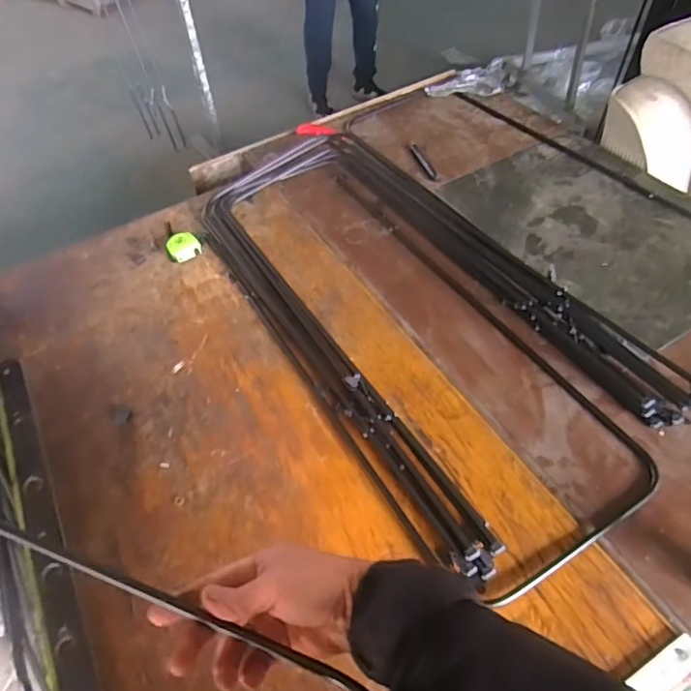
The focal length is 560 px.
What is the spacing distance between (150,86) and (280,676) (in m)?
2.394

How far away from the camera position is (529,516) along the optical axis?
0.727 m

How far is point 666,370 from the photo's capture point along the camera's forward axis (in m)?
0.840

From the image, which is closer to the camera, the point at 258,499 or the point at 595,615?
the point at 595,615

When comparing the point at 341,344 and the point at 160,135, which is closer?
the point at 341,344

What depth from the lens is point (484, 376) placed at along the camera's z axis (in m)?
0.871

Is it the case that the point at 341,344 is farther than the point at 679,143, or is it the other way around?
the point at 679,143

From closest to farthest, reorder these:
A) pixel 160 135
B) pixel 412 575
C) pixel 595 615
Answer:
pixel 412 575
pixel 595 615
pixel 160 135

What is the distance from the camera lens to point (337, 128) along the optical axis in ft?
4.690

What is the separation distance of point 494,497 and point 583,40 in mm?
2399

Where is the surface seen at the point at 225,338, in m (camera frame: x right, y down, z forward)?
(-0.211, -0.013, 0.979)

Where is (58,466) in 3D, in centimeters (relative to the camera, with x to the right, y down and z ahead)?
(-43.6, 18.5, 84.4)

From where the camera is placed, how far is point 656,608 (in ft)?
2.110

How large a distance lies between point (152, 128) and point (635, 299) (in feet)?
7.444

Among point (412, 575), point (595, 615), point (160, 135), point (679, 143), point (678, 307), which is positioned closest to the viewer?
point (412, 575)

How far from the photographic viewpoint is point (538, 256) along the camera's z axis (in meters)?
1.055

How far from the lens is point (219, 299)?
104.4cm

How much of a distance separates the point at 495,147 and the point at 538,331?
60.1 centimetres

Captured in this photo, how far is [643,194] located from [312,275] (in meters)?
0.707

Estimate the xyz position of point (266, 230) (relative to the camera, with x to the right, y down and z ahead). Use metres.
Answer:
(-0.165, -0.240, 1.163)

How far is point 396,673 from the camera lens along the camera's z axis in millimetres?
397

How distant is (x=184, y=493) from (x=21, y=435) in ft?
0.971

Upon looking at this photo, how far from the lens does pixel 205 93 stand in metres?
2.400
